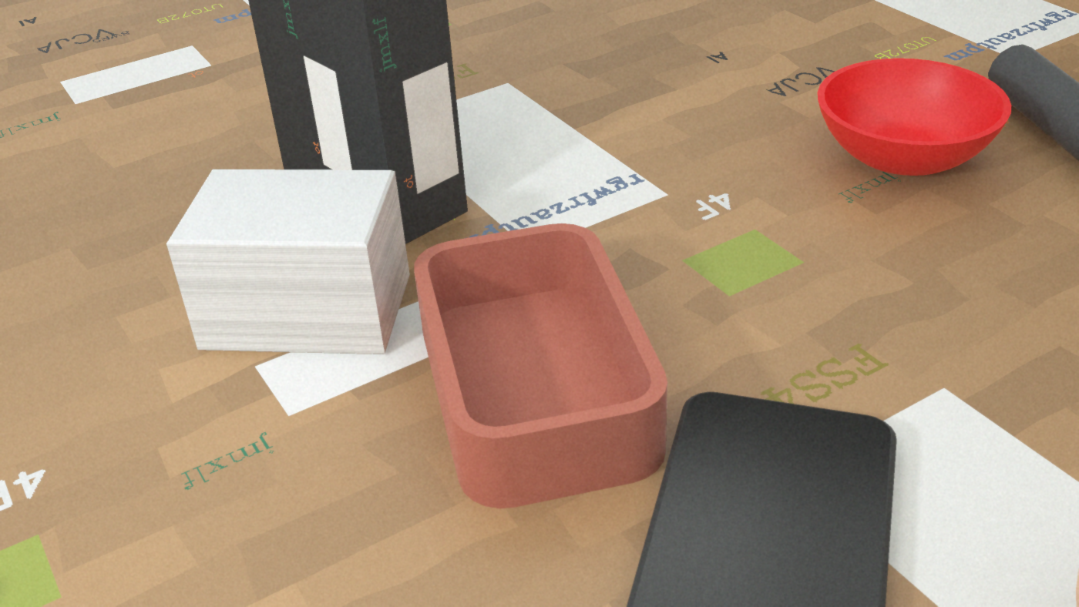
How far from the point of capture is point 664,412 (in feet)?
1.172

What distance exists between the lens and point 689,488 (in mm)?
349

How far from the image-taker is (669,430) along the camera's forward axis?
0.382 meters

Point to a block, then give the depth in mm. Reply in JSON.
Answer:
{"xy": [292, 260], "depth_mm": 397}

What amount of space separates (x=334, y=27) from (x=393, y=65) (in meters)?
0.027

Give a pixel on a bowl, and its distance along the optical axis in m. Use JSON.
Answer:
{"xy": [912, 113], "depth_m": 0.529}

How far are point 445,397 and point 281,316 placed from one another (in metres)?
0.089

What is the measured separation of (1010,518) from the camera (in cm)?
34.4

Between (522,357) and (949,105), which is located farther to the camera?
(949,105)

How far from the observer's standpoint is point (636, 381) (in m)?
0.379

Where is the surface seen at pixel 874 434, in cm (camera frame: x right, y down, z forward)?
(10.6, 4.1, 36.4)

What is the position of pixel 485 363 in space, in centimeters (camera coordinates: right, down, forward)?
(-1.9, 2.1, 40.9)

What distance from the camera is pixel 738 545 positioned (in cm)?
33.1

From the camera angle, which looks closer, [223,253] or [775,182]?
[223,253]

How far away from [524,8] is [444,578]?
41.3 cm

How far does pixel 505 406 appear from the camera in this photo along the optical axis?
1.281 feet

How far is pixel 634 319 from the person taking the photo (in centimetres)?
38.1

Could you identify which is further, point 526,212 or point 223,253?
point 526,212

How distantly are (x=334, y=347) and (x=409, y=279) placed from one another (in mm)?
51
